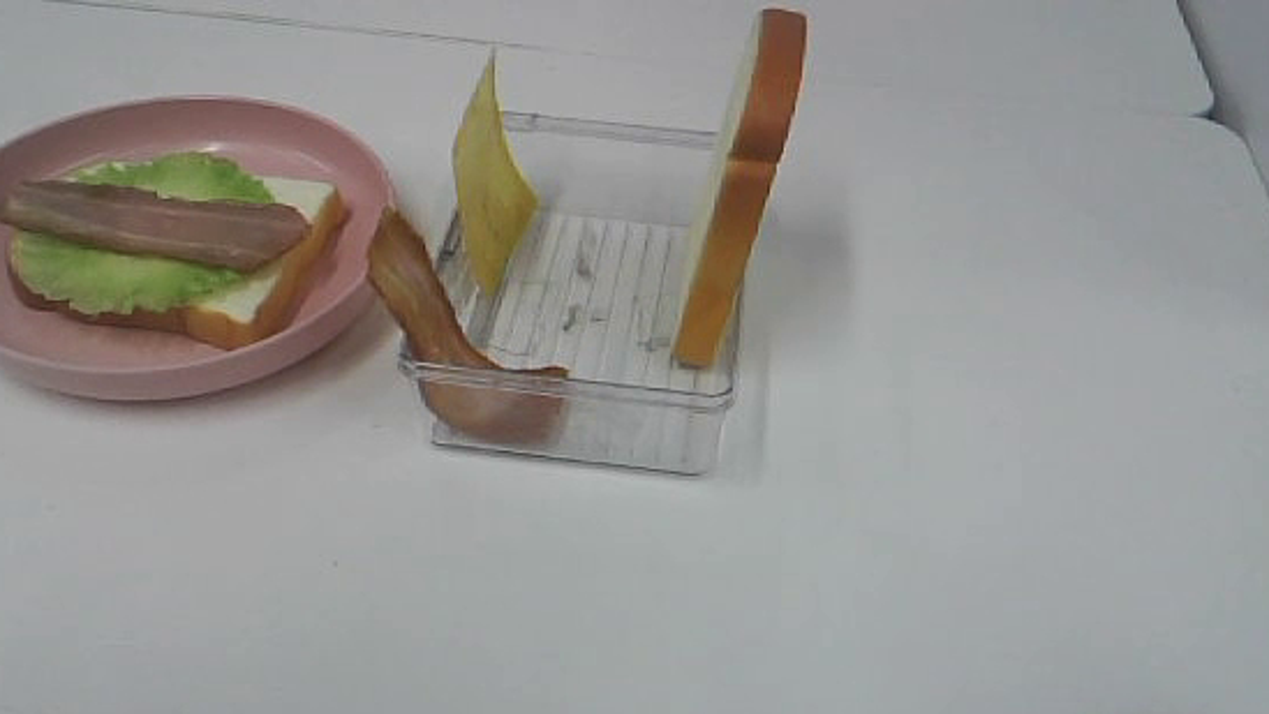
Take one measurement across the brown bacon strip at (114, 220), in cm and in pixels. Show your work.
Physical size ≈ 13.0 cm
Endpoints: (1, 208), (300, 242)
Size in the image = √((300 − 1)² + (242 − 208)²) = 301 px
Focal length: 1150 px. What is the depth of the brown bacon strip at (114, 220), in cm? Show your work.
Distance = focal length × physical size / size in the image = 1150 × 13.0 / 301 = 49.7 cm
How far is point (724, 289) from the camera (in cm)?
47.6
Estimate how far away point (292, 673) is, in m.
0.411
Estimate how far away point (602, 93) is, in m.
0.672
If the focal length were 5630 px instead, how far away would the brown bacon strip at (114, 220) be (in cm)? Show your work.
Distance = focal length × physical size / size in the image = 5630 × 13.0 / 301 = 243.2 cm
